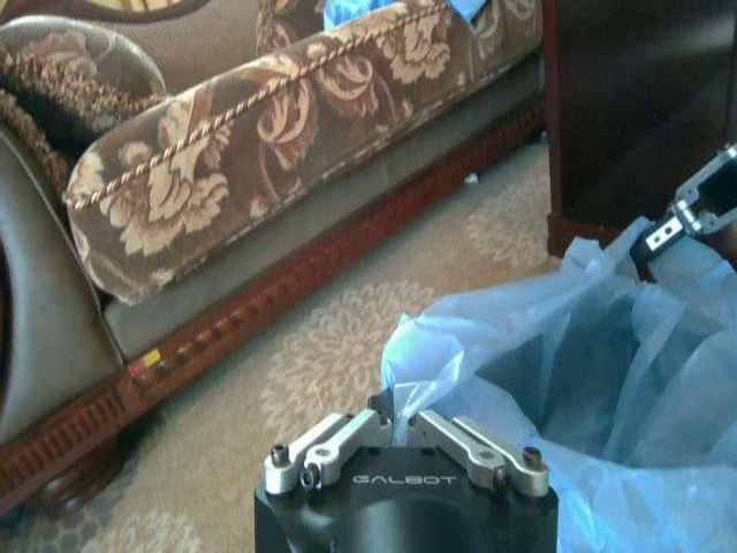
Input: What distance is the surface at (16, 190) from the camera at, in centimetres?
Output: 59.7 cm.
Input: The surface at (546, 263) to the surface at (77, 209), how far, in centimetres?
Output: 91.4 cm.
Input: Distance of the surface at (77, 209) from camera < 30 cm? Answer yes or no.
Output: No.
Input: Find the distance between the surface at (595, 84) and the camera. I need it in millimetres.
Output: 706 mm.
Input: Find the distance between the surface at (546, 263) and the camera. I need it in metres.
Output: 0.856 m.
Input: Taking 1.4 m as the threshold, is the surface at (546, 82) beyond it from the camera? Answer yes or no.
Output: No.
